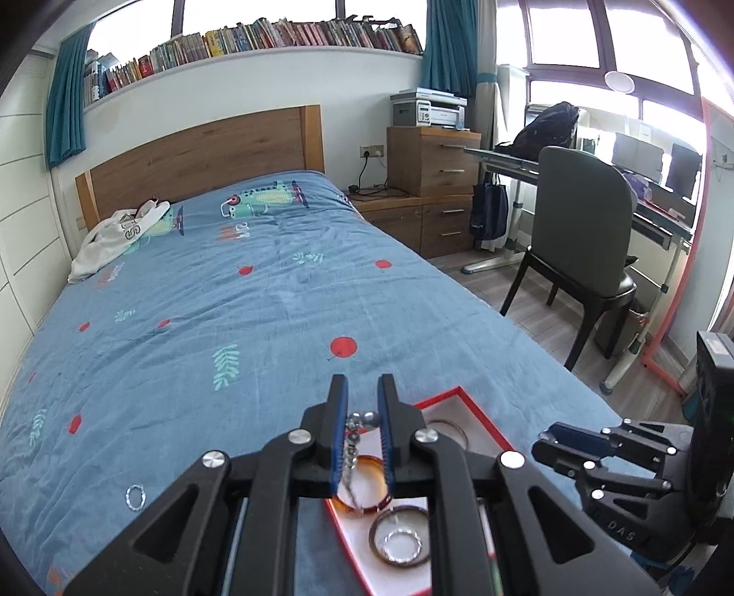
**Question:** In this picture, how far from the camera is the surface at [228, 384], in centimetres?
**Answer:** 38.9cm

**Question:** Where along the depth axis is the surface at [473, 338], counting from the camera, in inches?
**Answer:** 18.1in

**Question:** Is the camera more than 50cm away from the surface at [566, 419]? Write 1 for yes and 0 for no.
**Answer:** 0

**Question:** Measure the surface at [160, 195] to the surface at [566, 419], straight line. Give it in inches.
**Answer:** 73.8in

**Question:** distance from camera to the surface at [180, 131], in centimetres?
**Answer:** 107.5cm

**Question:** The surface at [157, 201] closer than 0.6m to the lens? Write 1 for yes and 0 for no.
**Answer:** 0

